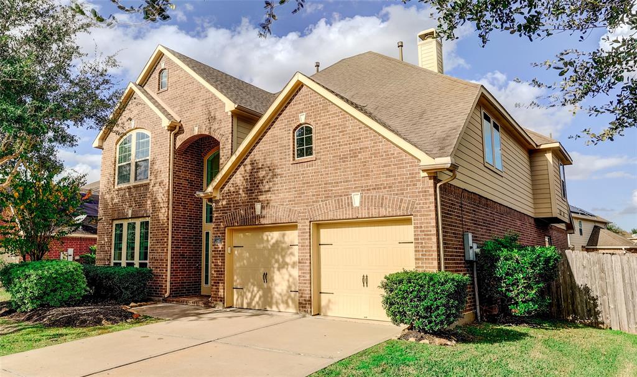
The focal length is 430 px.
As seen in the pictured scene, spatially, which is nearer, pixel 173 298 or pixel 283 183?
pixel 283 183

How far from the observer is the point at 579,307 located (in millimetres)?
10188

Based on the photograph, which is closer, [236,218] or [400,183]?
[400,183]

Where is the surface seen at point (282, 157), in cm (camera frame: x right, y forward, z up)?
(-91, 1102, 80)

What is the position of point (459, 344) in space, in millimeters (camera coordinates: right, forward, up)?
(2365, 7230, -2615)

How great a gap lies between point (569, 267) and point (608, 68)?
18.4ft

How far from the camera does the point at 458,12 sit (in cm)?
691

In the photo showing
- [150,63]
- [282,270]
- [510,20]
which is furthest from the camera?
[150,63]

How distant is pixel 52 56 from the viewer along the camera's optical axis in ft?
37.1

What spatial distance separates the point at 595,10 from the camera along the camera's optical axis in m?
6.64

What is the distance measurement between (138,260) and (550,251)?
40.5ft

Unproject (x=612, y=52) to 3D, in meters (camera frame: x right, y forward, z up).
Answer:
(4.45, 6.52, 2.06)

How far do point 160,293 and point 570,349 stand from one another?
11107 mm

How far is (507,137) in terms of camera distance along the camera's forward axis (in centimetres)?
1368

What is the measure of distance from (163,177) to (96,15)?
33.4 feet

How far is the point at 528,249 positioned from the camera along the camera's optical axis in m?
9.29

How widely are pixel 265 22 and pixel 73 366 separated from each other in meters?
5.42

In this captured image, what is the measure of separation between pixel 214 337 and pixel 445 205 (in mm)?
5204

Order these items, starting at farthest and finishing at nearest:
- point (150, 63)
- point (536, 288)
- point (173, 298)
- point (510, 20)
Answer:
point (150, 63)
point (173, 298)
point (536, 288)
point (510, 20)

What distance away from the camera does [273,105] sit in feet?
36.4

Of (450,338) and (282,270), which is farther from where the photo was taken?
(282,270)

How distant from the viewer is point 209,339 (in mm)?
7723

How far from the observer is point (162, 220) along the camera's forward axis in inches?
549
